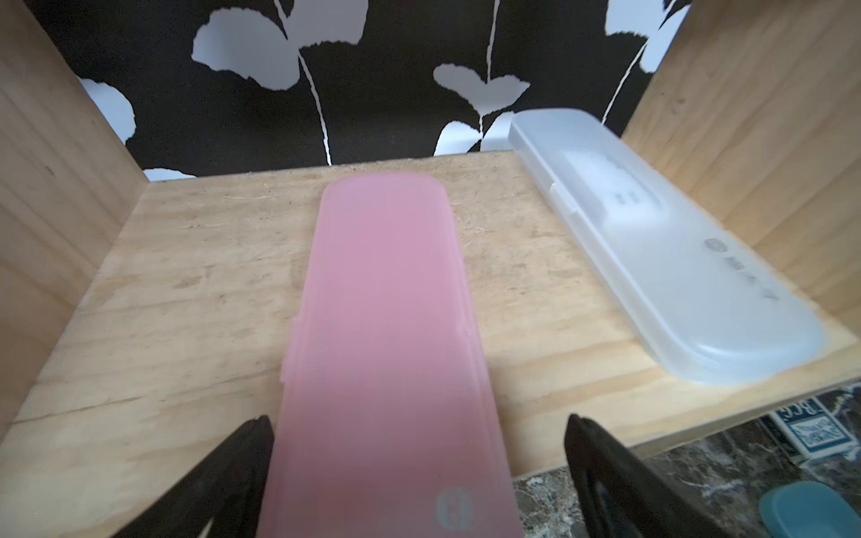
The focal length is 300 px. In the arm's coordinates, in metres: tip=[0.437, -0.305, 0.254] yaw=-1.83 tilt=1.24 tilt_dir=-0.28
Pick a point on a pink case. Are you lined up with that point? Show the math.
Pink case: pixel (390, 462)
Where the gripper would land, going straight down: (422, 435)
Offset right in the image ~ -0.009 m
Offset up in the image ~ -0.008 m
Image right, in the arm's axes = (cos(yaw), sin(yaw)) = (cos(-1.83), sin(-1.83)) = (-0.256, -0.967)
Image up, in the arm's axes = (-sin(yaw), cos(yaw)) = (0.967, -0.256)
Move = offset right * image right + offset up * image up = -0.009 * (-0.256, -0.967) + (-0.008) * (0.967, -0.256) = (-0.005, 0.011) m
Goal = tip + move = (0.437, -0.305) + (-0.005, 0.011) = (0.432, -0.294) m
Length of the move = sqrt((-0.005)**2 + 0.011**2) = 0.012 m
Lined up (within 0.02 m)? 0.012 < 0.02, so yes
